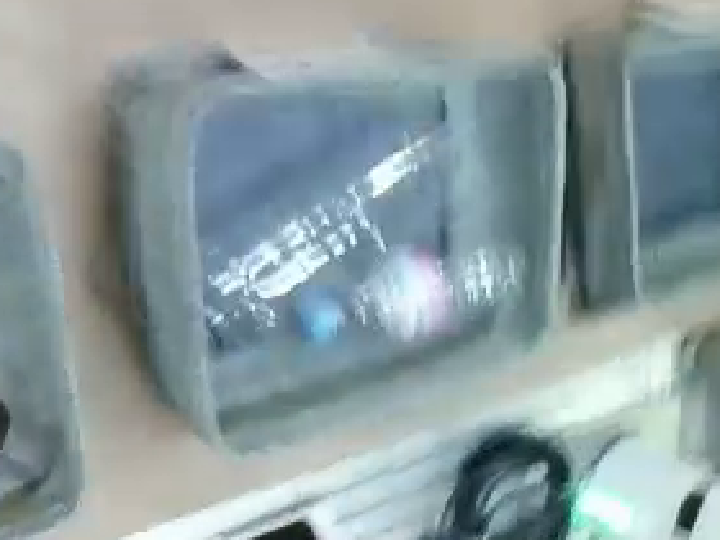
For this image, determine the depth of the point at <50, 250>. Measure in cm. 48.6
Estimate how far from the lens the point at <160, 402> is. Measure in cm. 61.0
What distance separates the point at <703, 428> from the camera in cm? 225.1
